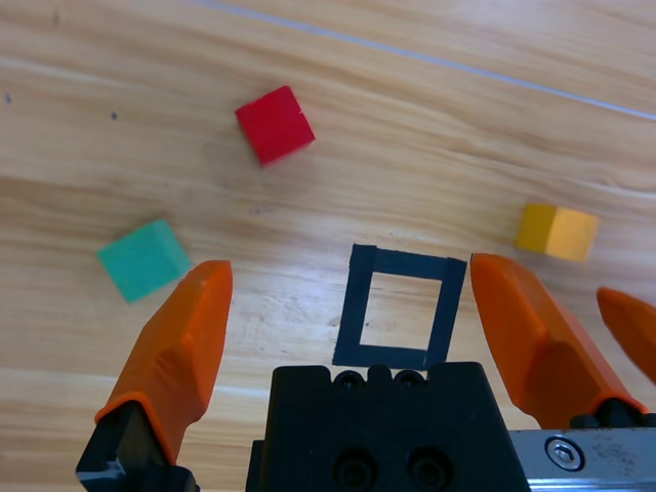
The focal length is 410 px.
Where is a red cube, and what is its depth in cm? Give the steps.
Location: (274, 123)
Edges: (261, 98), (289, 153)
Size in the image = sqrt((289 - 261)**2 + (153 - 98)**2) = 62 px
True size ~ 3.9 cm
Depth = focal length * true size / size in the image = 410 * 3.9 / 62 = 25.8 cm
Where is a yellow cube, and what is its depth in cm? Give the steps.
Location: (555, 231)
Edges: (551, 256), (562, 208)
Size in the image = sqrt((562 - 551)**2 + (256 - 208)**2) = 49 px
True size ~ 3.8 cm
Depth = focal length * true size / size in the image = 410 * 3.8 / 49 = 31.8 cm
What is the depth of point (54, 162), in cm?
28.1
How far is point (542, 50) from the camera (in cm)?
33.2
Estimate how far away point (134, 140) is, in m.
0.29
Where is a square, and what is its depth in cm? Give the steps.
Location: (149, 258)
Edges: (113, 279), (178, 242)
Size in the image = sqrt((178 - 113)**2 + (279 - 242)**2) = 75 px
True size ~ 4.9 cm
Depth = focal length * true size / size in the image = 410 * 4.9 / 75 = 26.8 cm
